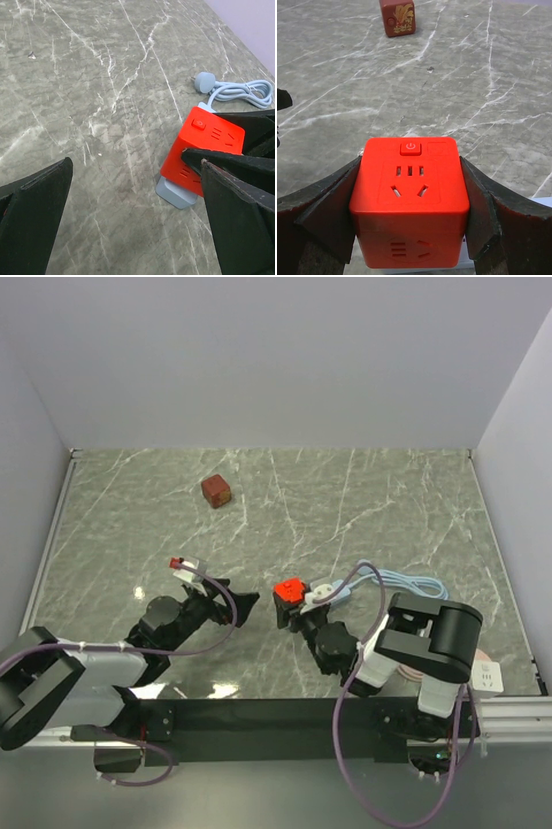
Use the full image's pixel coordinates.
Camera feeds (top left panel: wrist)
How far are the light blue power strip @ (171,195) and the point at (0,32) from each other? Use cm. Reply in plain English. Answer: I get 29.6 cm.
What's the camera's distance to the point at (234,105)? Use cm. Reply in plain English. Answer: It's 44.3 cm away.
Pick the farther one: the point at (135,265) or the light blue power strip @ (171,195). Reply in plain English. Answer: The light blue power strip @ (171,195).
delta depth the point at (177,109) vs the point at (80,128)? Use cm. Reply in plain English. Answer: 9.2 cm.
I need to know: is the point at (132,250) over 30 cm from the camera? Answer yes or no. Answer: No.
Is the point at (0,32) more in the foreground than the point at (270,152)? Answer yes or no. Answer: No.
